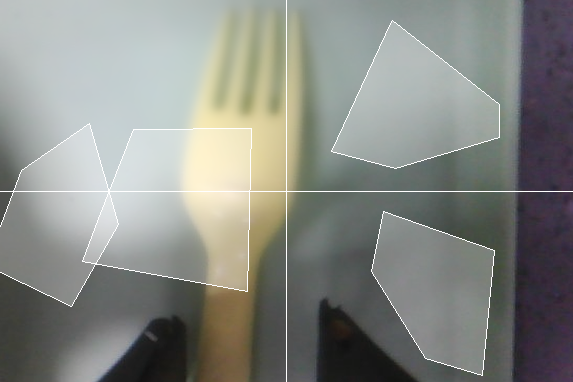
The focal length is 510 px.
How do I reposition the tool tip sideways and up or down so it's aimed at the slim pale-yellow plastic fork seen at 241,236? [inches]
Left 0.1 in and up 0.9 in
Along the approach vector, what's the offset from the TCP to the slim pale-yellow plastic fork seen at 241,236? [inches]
0.5 in
